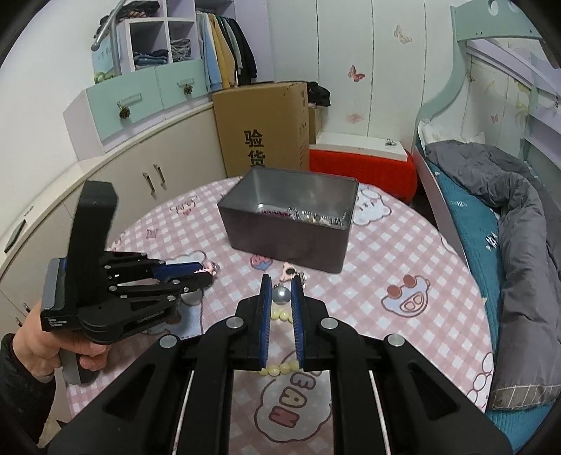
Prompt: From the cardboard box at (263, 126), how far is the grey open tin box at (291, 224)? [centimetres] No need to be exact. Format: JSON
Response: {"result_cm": 94}

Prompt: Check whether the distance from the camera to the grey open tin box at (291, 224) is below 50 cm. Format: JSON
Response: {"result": true}

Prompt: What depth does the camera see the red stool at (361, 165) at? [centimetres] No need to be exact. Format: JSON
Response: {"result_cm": 131}

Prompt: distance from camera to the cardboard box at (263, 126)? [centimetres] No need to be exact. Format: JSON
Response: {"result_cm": 99}

